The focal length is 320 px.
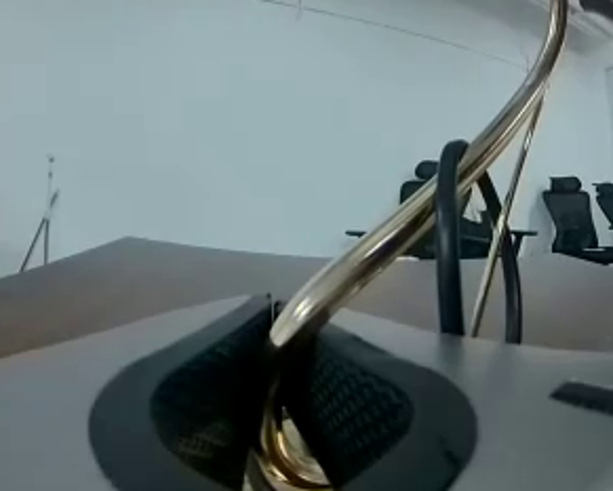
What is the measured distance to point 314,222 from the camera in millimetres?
2040

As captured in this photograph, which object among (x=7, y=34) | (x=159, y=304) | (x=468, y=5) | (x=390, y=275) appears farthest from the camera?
(x=468, y=5)

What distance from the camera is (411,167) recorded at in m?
2.174

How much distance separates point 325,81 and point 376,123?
456 mm

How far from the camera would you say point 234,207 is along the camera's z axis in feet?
6.113

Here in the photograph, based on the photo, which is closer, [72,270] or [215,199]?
[72,270]

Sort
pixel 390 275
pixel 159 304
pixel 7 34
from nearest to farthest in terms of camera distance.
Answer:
pixel 159 304 < pixel 390 275 < pixel 7 34

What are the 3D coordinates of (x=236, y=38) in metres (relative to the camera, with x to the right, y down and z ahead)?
(-0.420, -1.227, 1.600)

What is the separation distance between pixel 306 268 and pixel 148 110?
1.492 meters

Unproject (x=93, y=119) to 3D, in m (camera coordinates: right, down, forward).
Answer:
(-1.220, -0.644, 1.474)

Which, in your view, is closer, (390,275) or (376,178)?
(390,275)

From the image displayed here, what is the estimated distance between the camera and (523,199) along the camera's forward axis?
2.550m

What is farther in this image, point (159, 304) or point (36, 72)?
point (36, 72)

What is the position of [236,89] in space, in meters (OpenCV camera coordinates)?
(-0.414, -0.907, 1.685)

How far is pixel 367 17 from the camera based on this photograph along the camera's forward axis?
5.979 ft

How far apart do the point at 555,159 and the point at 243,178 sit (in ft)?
9.639

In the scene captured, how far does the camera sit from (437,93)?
83.71 inches

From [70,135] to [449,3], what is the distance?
118.80 inches

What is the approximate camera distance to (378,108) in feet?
6.558

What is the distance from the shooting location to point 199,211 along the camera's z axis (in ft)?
5.921

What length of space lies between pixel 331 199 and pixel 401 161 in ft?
1.914

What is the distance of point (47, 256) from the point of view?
149.5 cm

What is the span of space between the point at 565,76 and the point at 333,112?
286.0 cm
